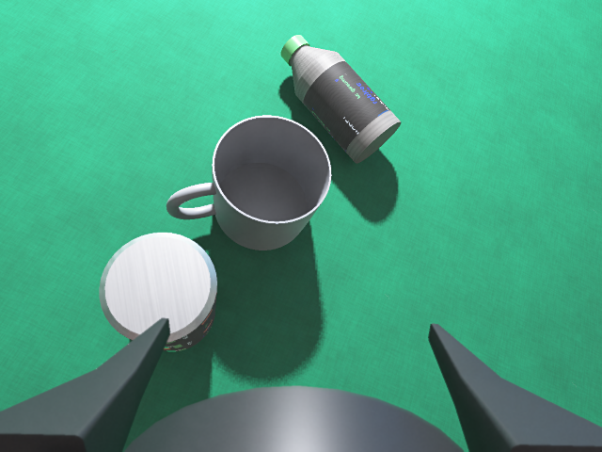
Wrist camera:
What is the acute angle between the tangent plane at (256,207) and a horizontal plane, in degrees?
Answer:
0°
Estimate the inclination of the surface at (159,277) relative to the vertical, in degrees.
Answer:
90°
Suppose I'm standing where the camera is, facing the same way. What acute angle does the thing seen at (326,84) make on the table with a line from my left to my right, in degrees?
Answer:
50°
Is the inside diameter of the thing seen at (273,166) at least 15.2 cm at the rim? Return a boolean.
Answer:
false
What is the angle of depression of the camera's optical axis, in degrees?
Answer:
67°
